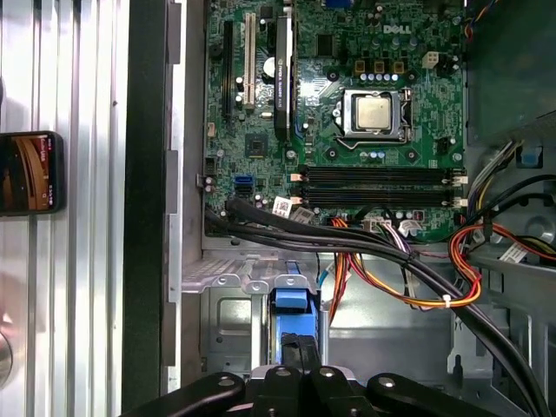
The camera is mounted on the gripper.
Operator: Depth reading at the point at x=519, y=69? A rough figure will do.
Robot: 26 centimeters
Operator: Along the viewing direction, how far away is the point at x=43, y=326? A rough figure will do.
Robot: 34 centimeters
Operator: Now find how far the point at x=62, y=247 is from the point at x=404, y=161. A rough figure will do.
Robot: 35 centimeters
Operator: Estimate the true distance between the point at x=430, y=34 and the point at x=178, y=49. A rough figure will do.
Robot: 26 centimeters
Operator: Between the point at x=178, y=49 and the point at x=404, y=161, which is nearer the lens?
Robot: the point at x=178, y=49
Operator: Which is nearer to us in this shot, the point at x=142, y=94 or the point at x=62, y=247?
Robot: the point at x=142, y=94
